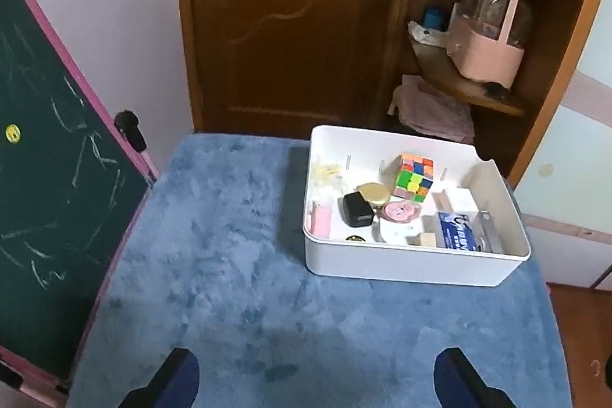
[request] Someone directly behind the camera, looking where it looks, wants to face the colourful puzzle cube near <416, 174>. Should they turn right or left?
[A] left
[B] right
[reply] B
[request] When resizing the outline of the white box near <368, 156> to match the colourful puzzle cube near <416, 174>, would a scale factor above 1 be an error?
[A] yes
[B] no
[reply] A
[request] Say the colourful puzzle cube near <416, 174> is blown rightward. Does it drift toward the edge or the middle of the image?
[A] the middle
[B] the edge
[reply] B
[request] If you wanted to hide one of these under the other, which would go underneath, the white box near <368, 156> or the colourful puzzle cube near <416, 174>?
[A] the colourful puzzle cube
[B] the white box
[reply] A
